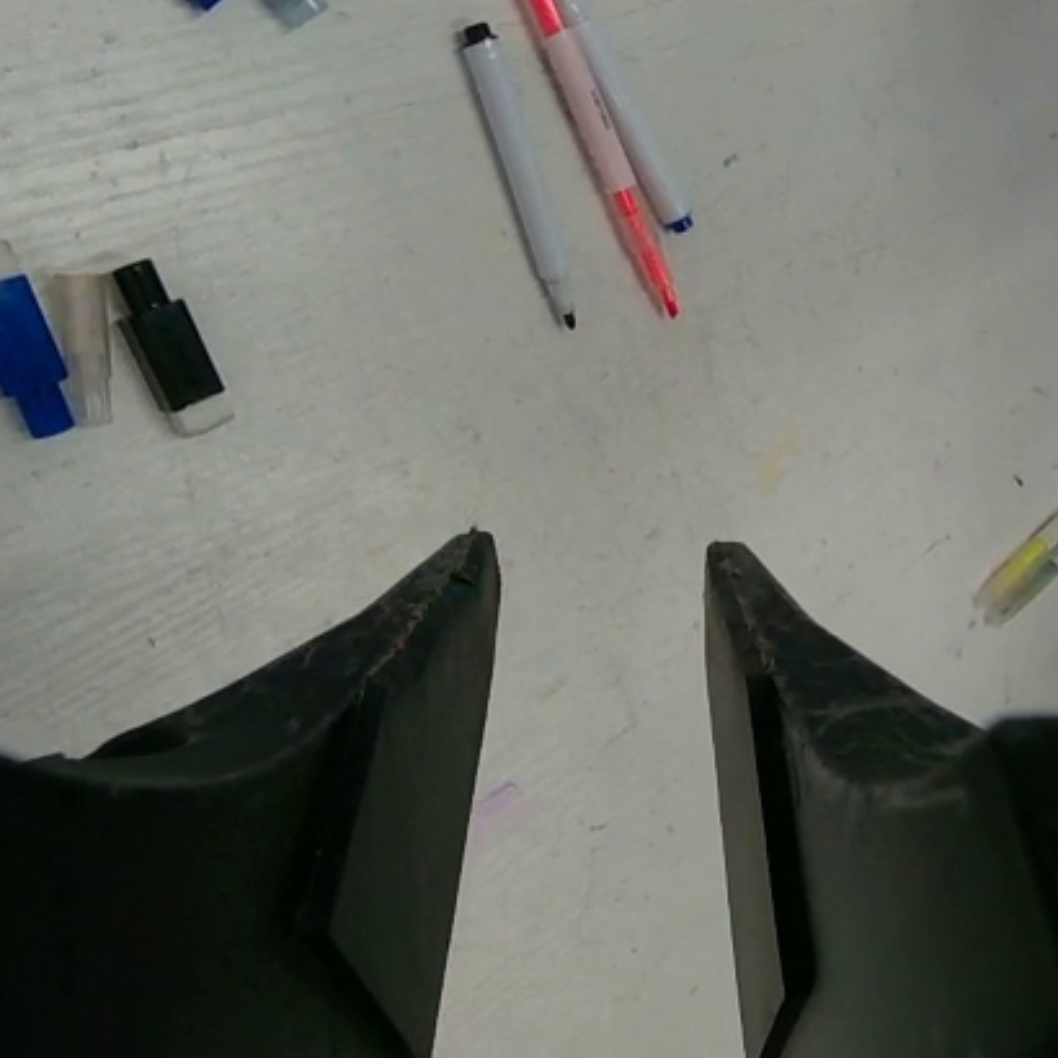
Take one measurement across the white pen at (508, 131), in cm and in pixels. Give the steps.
Physical size ≈ 8.7 cm
Edges: (472, 24), (574, 325)
Size in the image = √((574 - 472)² + (325 - 24)²) = 318 px
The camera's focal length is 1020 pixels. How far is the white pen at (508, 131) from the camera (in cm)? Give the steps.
Distance from the camera = focal length × physical size / size in the image = 1020 × 8.7 / 318 = 27.9 cm
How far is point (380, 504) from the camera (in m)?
0.27
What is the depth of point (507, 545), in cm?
29.9
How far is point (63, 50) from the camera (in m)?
0.22
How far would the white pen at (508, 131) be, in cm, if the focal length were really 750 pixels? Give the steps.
Distance from the camera = focal length × physical size / size in the image = 750 × 8.7 / 318 = 20.5 cm
